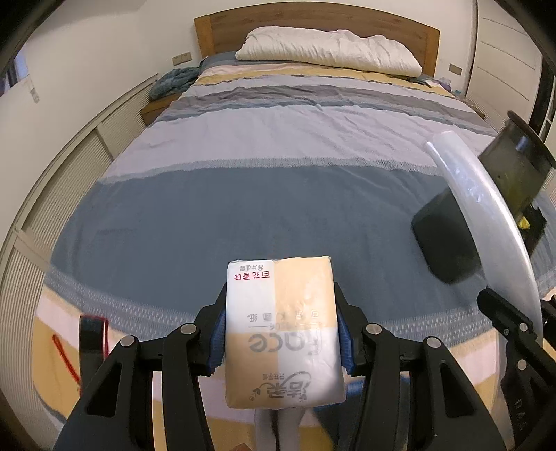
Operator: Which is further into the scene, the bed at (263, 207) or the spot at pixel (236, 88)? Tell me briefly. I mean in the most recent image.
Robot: the spot at pixel (236, 88)
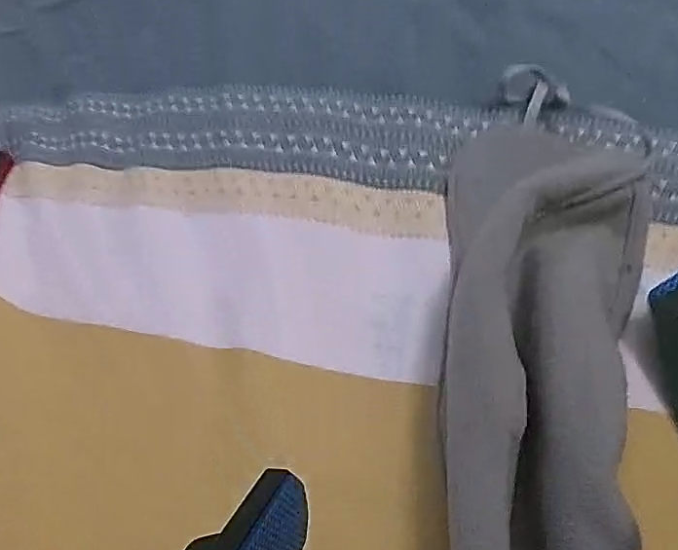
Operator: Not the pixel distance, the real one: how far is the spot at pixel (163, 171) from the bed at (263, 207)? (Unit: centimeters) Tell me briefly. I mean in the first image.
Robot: Straight line: 26.9 cm.
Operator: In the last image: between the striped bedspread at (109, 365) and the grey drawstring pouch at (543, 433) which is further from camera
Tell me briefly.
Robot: Farther: the striped bedspread
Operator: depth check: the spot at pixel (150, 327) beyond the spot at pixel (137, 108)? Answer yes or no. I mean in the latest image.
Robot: No.
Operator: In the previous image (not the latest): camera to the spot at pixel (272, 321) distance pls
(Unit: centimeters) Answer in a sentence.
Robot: Its depth is about 7.7 cm.
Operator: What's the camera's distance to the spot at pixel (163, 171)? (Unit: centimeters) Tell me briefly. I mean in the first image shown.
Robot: Roughly 41.3 cm.
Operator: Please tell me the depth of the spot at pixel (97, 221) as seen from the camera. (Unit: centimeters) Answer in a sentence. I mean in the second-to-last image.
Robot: I'd say 34.6 cm.
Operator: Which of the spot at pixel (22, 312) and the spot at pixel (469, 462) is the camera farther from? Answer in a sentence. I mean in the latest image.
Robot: I'd go with the spot at pixel (22, 312).
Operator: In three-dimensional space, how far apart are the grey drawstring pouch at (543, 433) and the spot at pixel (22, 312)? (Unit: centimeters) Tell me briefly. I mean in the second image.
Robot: Roughly 20.4 cm in a straight line.
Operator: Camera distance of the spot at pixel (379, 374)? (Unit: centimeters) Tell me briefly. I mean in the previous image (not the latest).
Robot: Roughly 5.1 cm from the viewpoint.
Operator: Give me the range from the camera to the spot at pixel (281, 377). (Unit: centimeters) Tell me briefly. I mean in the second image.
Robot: Approximately 18.5 cm.
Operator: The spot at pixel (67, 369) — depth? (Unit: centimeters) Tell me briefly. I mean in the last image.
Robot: About 20.4 cm from the camera.
